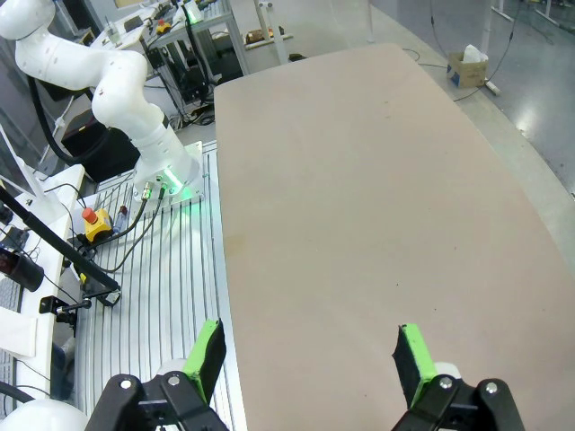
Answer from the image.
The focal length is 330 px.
Out of pixel [426, 40] and pixel [307, 173], the one further from the camera is pixel [426, 40].
Pixel [435, 282] lies at roughly 0.472m from the camera.
In camera coordinates, pixel [429, 63] has a depth of 2.293m.
Between pixel [180, 58] and pixel [179, 299], the object deeper in the scene is pixel [180, 58].
The camera sees pixel [311, 74] at a depth of 0.859m.
